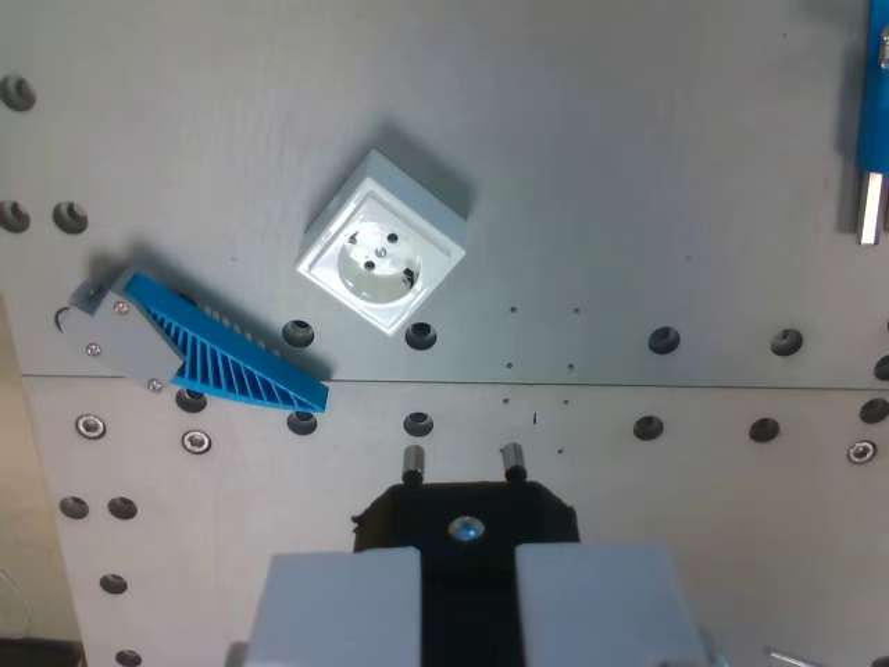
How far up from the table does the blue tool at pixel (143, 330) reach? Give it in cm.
4.1
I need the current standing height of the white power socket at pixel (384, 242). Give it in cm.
5.2
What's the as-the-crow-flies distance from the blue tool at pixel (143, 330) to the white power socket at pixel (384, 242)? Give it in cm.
12.9
